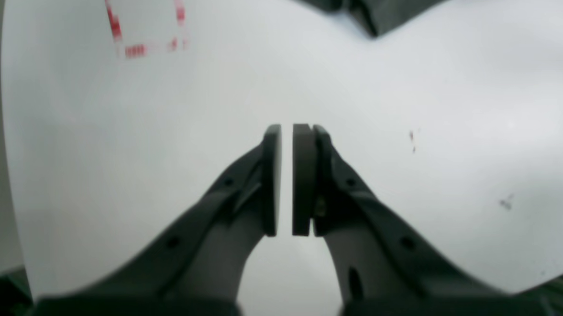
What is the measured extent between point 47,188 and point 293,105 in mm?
289

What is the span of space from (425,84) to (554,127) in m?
0.148

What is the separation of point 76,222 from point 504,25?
1.738ft

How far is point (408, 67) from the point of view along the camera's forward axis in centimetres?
28.3

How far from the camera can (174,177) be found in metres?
0.291

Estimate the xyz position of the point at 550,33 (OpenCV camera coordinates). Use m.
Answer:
(0.307, -0.143, 0.275)

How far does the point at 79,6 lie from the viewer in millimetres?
316

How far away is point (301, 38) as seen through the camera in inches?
11.52

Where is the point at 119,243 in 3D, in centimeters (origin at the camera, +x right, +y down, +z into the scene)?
(-17.6, 9.3, 29.2)

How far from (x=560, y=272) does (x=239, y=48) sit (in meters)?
0.422

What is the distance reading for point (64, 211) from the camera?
297 millimetres

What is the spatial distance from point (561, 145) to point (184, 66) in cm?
42.5

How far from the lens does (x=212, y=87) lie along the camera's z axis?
0.295m

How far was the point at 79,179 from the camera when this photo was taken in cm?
29.8

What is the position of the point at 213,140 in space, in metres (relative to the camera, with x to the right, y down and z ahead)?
(-0.074, -0.019, 0.291)

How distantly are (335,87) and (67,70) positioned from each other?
309 millimetres

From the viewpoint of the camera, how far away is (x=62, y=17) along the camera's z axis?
1.036 ft

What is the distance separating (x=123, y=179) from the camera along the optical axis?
0.967ft
